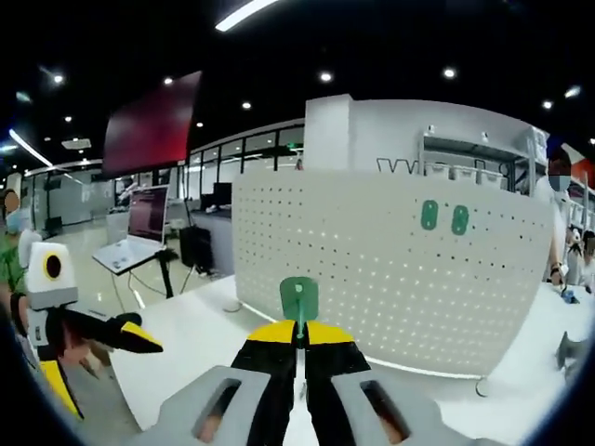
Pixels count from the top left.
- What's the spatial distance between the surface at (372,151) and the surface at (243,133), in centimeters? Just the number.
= 329.6
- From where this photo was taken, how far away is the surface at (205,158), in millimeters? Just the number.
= 5264
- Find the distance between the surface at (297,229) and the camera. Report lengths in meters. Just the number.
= 0.388
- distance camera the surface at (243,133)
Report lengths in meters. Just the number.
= 4.290
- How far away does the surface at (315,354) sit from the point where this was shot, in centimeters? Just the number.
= 7.3
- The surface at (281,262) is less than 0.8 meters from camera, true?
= yes
